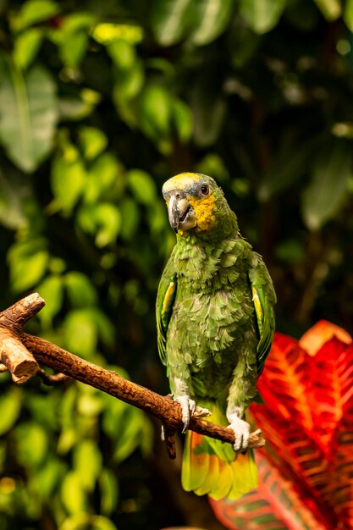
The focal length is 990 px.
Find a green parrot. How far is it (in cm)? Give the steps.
Location: (212, 330)
Opposite edges: (202, 175), (223, 495)
Apparent size = √((223 - 202)² + (495 - 175)²) = 321 px
Physical size ≈ 31.0 cm
Distance = focal length × physical size / apparent size = 990 × 31.0 / 321 = 95.6 cm
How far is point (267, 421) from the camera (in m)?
1.13
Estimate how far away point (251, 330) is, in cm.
96.1
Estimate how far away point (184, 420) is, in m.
0.88
